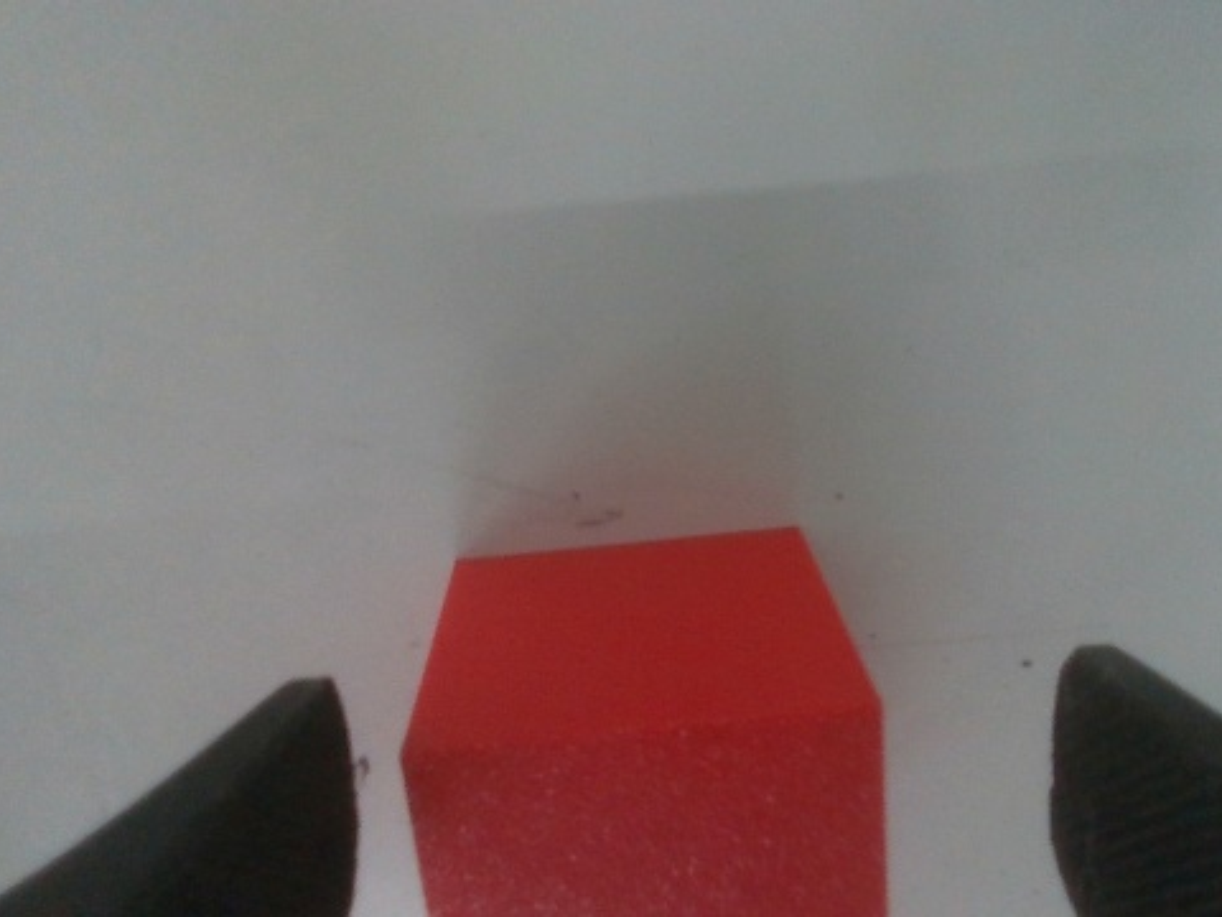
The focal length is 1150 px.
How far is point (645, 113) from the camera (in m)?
0.148
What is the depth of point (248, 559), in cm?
15.9
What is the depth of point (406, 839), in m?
0.172
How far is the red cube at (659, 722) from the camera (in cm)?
12.2
